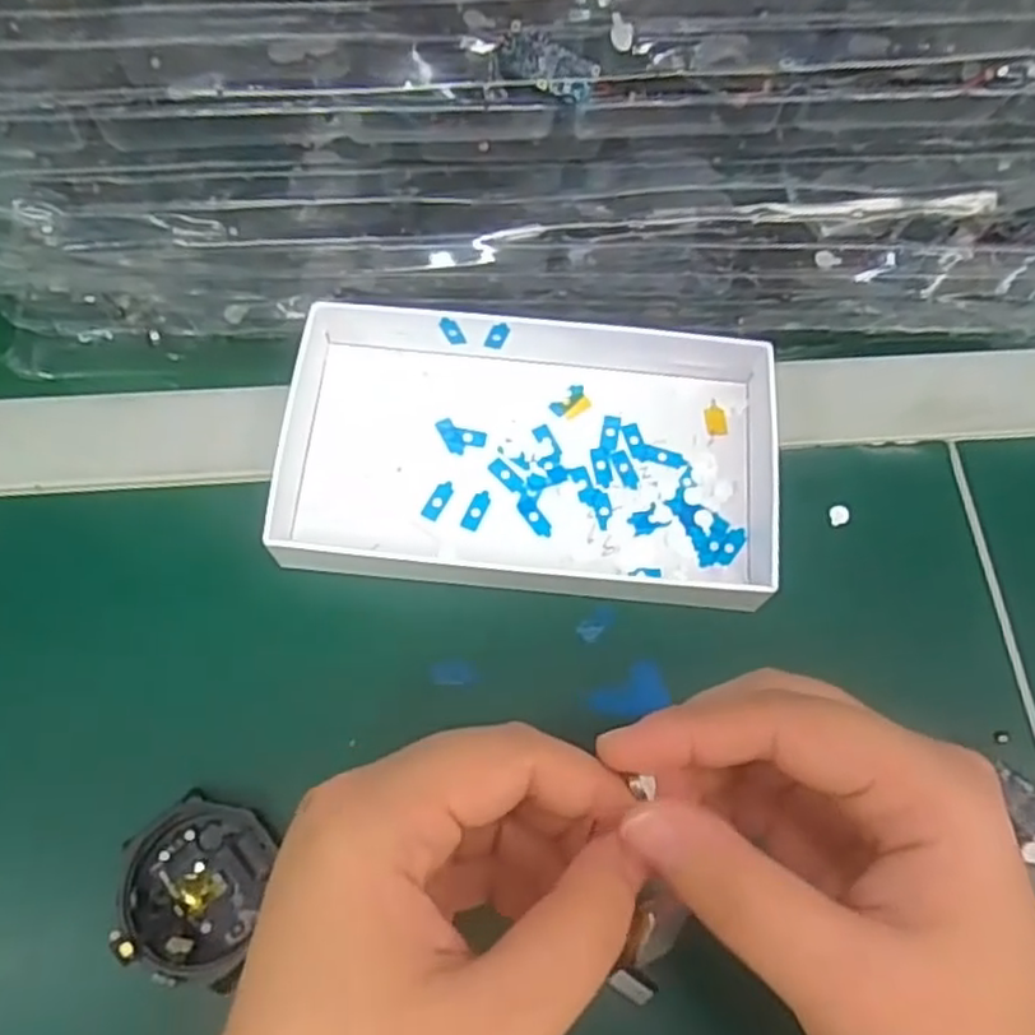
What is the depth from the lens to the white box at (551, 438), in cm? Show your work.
Opposite edges: (278, 435), (780, 483)
Physical span across the line of sight ≈ 18.7 cm
Apparent span = √((780 − 278)² + (483 − 435)²) = 504 px
Focal length ≈ 860 px
Depth = focal length × physical span ÷ apparent span = 860 × 18.7 ÷ 504 = 31.9 cm
